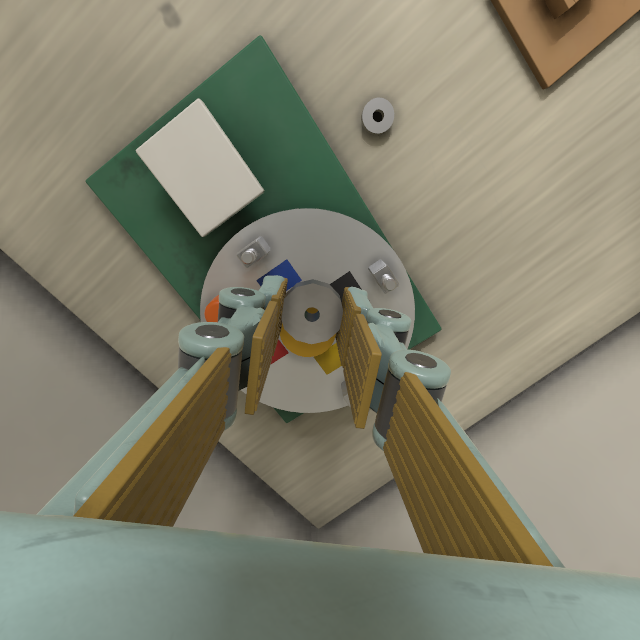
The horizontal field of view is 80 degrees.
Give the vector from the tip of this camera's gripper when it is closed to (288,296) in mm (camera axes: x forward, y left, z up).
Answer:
(8, 13, 14)

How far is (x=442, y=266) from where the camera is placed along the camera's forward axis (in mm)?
328

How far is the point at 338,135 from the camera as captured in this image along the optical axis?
0.963ft

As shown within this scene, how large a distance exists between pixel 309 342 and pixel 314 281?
0.035 metres

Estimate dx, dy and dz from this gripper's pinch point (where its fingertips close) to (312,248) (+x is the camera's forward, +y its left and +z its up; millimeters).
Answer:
(72, 1, 53)

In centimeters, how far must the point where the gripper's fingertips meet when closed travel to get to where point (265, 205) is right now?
13.8

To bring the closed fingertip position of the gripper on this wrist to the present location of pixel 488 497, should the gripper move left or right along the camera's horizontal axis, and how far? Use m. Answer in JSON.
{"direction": "right", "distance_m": 0.037}

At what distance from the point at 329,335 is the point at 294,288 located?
34mm

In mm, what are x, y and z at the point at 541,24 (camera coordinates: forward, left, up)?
(265, -156, 208)

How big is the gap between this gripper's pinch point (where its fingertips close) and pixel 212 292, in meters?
0.113

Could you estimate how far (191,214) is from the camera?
266 mm

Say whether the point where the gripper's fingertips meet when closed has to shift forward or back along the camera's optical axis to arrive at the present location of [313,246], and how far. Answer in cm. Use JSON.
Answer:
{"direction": "forward", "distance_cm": 7.1}

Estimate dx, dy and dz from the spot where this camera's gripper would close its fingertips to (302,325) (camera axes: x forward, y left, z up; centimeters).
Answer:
(1.4, 0.6, -0.2)

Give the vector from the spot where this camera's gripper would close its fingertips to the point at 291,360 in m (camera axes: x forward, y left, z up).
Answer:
(0.100, 0.018, -0.031)

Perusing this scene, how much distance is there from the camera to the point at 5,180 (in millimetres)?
301

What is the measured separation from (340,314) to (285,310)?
0.031 meters

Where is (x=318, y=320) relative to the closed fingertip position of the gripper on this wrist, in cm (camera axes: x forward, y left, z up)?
(1.3, -0.3, 0.1)

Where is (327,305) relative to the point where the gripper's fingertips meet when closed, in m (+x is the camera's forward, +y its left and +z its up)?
(0.010, -0.008, 0.009)

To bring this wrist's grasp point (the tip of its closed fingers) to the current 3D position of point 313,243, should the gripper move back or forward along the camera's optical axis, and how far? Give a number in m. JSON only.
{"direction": "forward", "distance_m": 0.071}

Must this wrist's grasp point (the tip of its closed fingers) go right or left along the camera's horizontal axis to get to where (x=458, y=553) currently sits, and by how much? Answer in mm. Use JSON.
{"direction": "right", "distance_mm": 34}
